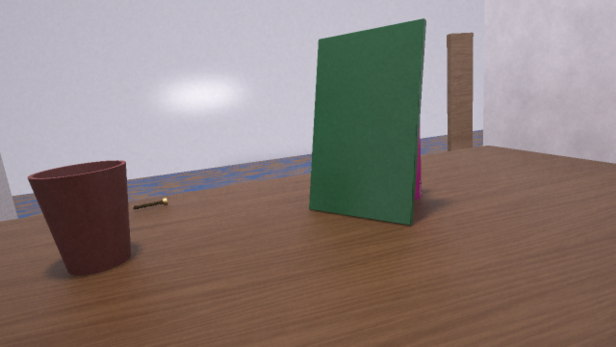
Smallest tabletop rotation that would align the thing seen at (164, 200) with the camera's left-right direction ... 27°
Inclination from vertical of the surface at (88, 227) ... 7°
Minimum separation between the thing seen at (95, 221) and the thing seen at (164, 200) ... 116 mm
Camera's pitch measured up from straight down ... 78°
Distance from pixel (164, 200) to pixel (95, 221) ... 177 mm
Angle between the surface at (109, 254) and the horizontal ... 83°
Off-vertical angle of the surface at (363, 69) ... 13°
